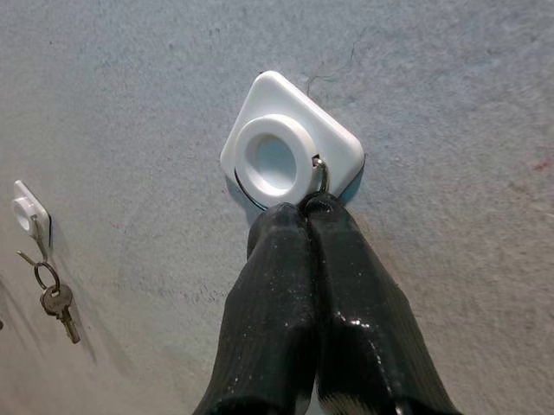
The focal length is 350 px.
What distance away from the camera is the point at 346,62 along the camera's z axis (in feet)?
0.288

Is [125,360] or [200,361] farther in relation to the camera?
[125,360]

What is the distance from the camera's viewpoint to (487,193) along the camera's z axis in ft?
0.256

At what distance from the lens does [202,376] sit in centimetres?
19.4

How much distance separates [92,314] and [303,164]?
242 mm

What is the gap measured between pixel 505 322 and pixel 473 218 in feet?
0.094

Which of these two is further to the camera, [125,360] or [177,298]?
[125,360]

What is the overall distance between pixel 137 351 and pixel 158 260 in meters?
0.100

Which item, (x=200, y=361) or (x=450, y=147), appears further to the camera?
(x=200, y=361)

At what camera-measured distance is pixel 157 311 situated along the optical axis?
0.200 meters

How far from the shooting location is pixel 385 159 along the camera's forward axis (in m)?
0.090

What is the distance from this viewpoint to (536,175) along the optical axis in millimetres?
71

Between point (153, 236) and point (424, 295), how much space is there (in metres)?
0.130

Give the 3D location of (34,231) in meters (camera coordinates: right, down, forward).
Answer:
(-0.184, 0.023, 0.263)

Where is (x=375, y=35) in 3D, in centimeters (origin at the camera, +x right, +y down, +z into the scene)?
(2.4, -3.9, 8.2)

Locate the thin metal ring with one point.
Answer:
[321, 175]

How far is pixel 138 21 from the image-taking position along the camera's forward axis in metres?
0.128

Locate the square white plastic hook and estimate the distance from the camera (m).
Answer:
[290, 151], 0.104 m

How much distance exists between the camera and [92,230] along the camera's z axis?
0.702 ft
